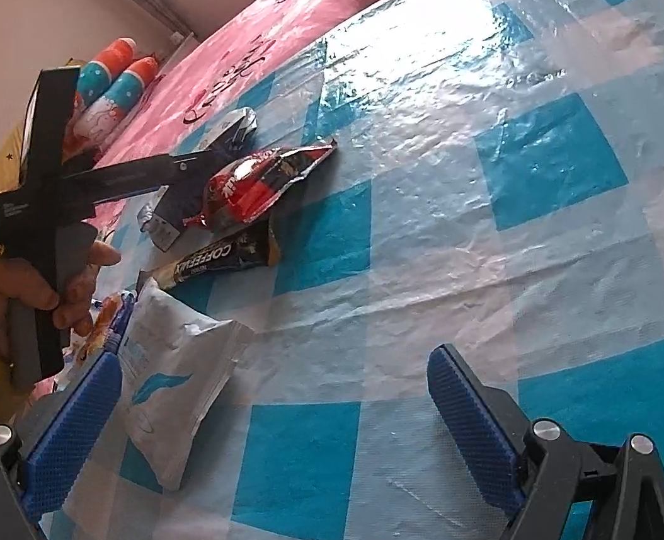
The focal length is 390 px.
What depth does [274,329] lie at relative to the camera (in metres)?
0.186

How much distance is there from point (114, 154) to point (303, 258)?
1.631 meters

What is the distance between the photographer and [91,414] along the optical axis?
0.085 meters

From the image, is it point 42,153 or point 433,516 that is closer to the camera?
point 433,516

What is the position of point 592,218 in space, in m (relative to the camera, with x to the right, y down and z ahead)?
(0.093, -0.016, 0.114)

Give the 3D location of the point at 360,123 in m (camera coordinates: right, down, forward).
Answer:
(0.019, -0.089, 0.228)

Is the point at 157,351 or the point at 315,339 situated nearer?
the point at 315,339

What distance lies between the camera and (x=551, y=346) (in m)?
0.107

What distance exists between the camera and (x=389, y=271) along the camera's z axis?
161 millimetres

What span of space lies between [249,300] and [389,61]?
18.9cm

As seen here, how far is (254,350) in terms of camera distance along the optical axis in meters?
0.186

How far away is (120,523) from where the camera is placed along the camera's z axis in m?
0.175

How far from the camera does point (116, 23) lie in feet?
7.184

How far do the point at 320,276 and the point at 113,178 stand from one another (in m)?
0.141

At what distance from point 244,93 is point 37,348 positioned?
13.27 inches

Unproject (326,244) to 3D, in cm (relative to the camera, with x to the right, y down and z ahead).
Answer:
(-0.3, -1.3, 19.4)

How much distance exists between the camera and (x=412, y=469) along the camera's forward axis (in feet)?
0.375

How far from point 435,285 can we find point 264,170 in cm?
12.2

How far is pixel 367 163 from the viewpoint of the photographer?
0.205 metres

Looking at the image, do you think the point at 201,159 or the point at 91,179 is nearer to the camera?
the point at 91,179

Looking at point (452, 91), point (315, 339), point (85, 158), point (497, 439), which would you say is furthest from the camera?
point (85, 158)

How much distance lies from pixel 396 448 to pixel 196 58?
1.805 metres

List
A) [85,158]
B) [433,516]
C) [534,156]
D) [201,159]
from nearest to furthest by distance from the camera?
[433,516]
[534,156]
[201,159]
[85,158]
